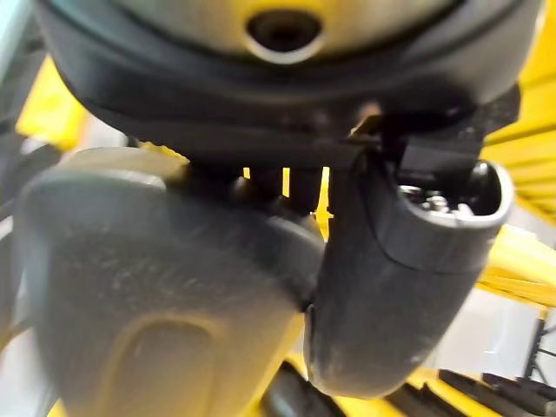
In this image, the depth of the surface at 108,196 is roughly 7.1 centimetres.
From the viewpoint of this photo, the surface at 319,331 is 8.5 centimetres away.
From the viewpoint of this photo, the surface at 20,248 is 7.8 centimetres away.
